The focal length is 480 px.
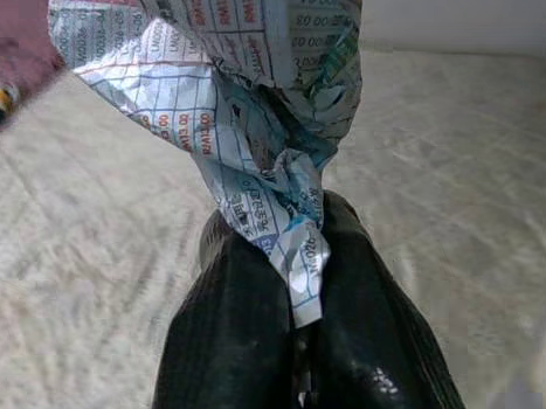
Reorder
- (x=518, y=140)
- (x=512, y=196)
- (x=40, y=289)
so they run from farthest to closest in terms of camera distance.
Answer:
1. (x=518, y=140)
2. (x=512, y=196)
3. (x=40, y=289)

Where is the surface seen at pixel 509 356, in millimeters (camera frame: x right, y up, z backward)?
(256, -165, -546)

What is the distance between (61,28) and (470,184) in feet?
2.690

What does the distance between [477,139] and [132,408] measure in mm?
761

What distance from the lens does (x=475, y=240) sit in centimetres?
69.7

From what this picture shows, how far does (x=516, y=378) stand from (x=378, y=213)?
335mm

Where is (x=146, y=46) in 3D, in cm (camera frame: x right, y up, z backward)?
(-1.9, 2.3, -6.9)

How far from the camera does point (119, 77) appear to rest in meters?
0.069

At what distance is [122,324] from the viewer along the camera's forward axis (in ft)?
1.777

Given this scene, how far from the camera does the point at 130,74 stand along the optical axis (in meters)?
0.069

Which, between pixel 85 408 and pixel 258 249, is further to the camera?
pixel 85 408

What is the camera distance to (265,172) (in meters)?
0.069

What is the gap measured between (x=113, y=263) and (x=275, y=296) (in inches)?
23.40

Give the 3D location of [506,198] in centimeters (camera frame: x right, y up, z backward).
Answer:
(37.1, 1.1, -78.5)

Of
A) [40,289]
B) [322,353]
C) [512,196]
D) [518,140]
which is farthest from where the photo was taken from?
[518,140]

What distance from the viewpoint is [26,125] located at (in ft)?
2.899

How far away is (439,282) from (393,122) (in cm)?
42.4

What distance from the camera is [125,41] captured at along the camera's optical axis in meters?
0.070

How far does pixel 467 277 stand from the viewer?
2.087 feet

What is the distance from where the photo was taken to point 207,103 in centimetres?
6.7

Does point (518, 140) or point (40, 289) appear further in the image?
point (518, 140)

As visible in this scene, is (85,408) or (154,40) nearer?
(154,40)

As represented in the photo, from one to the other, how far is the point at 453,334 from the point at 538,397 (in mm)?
183
